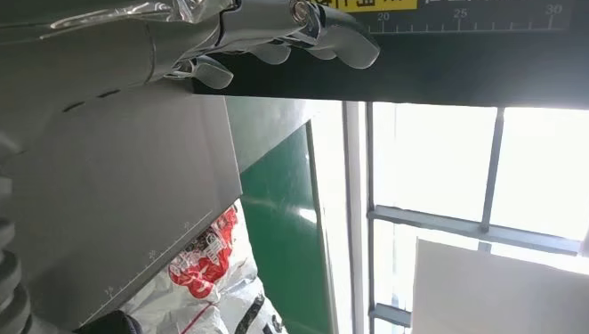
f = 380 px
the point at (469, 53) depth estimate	239 mm
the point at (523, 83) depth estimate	232 mm
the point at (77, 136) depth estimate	261 mm
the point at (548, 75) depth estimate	224 mm
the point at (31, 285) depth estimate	243 mm
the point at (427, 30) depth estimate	244 mm
